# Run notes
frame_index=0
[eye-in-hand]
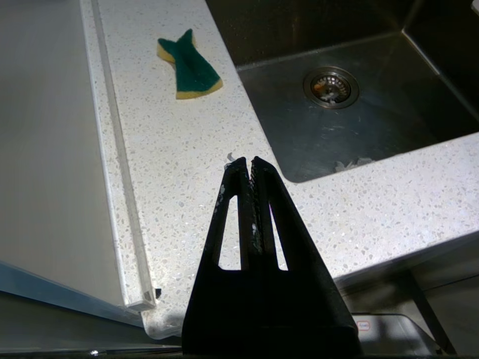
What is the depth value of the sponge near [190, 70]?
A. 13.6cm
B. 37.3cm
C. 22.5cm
B.

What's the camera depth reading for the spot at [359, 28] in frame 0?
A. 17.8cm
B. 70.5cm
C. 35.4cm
B.

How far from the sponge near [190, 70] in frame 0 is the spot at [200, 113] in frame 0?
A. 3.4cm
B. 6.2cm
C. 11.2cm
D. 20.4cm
B.

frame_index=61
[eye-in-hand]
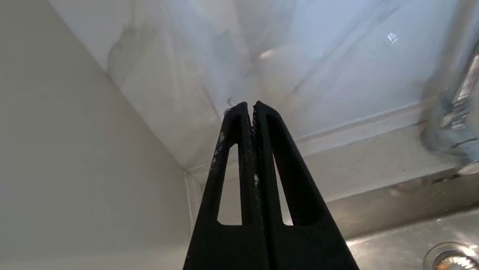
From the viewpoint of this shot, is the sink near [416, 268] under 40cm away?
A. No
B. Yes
A.

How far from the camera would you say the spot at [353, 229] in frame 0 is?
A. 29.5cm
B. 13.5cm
A.

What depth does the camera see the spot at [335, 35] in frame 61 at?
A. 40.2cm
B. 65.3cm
A.

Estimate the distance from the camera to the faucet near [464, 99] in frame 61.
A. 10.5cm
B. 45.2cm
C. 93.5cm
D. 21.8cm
B.

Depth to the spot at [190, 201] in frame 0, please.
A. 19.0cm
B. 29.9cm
B.

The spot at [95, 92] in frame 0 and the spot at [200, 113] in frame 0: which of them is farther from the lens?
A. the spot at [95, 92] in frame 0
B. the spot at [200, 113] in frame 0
B.

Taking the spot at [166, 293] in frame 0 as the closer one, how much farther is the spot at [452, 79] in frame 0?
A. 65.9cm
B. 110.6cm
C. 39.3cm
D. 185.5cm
C.

